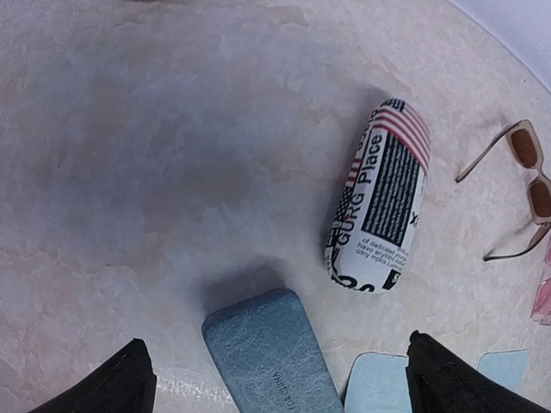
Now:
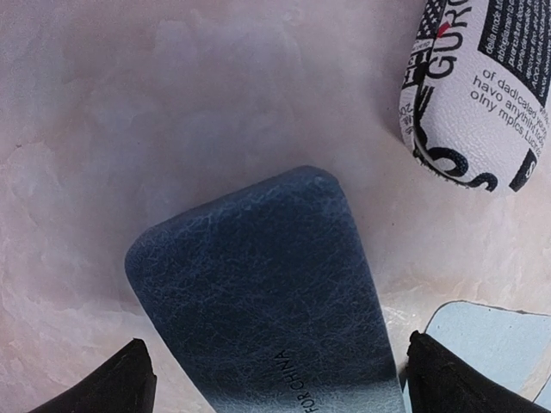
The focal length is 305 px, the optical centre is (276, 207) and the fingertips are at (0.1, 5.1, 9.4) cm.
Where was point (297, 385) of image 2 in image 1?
[284, 392]
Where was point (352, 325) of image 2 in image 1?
[308, 357]
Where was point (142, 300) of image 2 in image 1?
[211, 349]
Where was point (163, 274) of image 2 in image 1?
[224, 336]
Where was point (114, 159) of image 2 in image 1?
[178, 280]
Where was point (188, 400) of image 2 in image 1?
out of view
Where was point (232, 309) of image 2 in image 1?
[255, 351]
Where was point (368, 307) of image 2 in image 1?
[314, 348]
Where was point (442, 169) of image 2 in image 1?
[346, 284]
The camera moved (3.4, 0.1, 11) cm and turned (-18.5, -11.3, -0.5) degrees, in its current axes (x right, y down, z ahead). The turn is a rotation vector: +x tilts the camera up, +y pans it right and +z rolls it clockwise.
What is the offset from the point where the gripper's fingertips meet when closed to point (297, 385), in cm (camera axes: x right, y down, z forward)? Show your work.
In image 1: (284, 392)
Lens distortion: too large to triangulate
Depth ≈ 8.5 cm
Right of the camera ≈ 0.7 cm
Down from the camera ≈ 5.7 cm
Offset = (right, down, depth) - fingertips = (0.7, 5.7, 8.5) - (0.1, 5.1, 9.4) = (0.6, 0.6, -0.9) cm
Between the fingers? yes
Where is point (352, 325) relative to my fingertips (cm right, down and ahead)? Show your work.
In image 1: (308, 357)
Lens distortion: too large to triangulate
Depth ≈ 8.2 cm
Right of the camera ≈ 2.2 cm
Down from the camera ≈ 3.4 cm
Offset = (right, down, depth) - fingertips = (2.2, 3.4, 8.2) - (0.1, 5.1, 9.4) = (2.1, -1.7, -1.2) cm
Between the fingers? no
